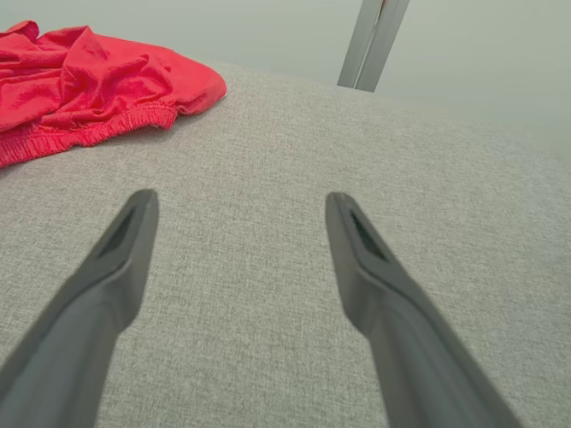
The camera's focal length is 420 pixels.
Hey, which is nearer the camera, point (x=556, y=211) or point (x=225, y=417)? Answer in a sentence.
Pretty sure it's point (x=225, y=417).
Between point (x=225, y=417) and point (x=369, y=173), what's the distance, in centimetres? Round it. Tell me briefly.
Just about 21cm.
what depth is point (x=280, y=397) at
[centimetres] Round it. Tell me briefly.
Roughly 20cm.
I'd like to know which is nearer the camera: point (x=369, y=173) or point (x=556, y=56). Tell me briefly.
Should be point (x=369, y=173).
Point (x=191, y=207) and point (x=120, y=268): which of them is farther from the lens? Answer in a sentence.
That would be point (x=191, y=207).
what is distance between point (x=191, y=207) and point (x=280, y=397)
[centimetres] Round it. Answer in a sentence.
It's about 12cm.
